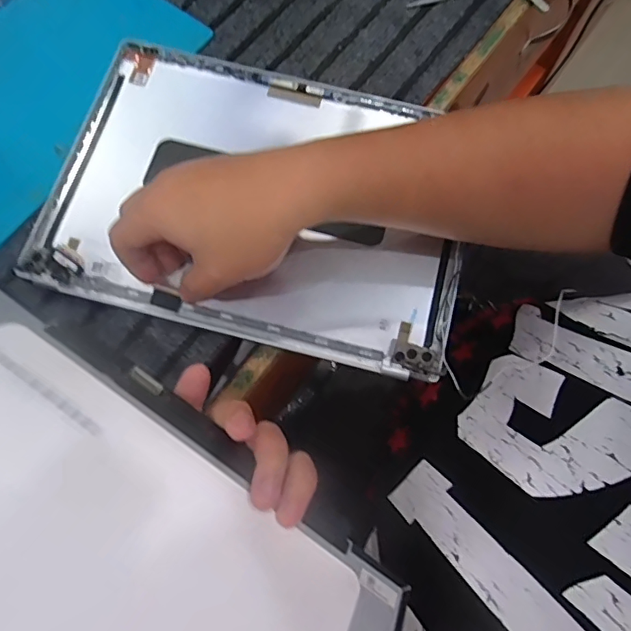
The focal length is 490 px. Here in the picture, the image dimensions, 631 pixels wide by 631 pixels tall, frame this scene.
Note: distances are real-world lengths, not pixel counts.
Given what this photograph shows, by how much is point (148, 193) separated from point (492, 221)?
0.717ft

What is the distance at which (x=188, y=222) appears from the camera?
0.979 ft

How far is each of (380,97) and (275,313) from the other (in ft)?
0.665

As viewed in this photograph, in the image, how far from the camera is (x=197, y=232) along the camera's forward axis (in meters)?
0.301

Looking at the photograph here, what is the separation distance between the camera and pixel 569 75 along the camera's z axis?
1.665 meters

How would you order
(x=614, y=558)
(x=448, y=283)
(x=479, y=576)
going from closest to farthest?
(x=614, y=558) → (x=479, y=576) → (x=448, y=283)

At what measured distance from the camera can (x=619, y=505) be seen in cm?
25.3

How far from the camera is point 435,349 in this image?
359 millimetres

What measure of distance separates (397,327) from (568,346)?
0.398 feet

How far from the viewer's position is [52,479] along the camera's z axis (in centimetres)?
25.9

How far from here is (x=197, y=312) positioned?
37.4 cm

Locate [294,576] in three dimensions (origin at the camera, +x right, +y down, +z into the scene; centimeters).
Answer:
(-1.0, 14.0, 28.1)

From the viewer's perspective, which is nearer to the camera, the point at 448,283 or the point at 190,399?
the point at 190,399

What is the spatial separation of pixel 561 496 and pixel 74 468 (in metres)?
0.265

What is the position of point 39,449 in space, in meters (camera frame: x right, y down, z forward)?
(-0.136, 0.065, 0.264)

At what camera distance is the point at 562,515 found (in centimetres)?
27.6

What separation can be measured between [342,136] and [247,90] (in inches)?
6.40

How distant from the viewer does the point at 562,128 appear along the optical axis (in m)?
0.257

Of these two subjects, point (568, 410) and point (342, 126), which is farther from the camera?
point (342, 126)

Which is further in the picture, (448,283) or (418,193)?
(448,283)

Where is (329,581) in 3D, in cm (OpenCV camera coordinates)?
(0.9, 14.6, 28.6)

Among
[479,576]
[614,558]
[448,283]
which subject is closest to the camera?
[614,558]

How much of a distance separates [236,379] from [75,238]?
0.549 feet
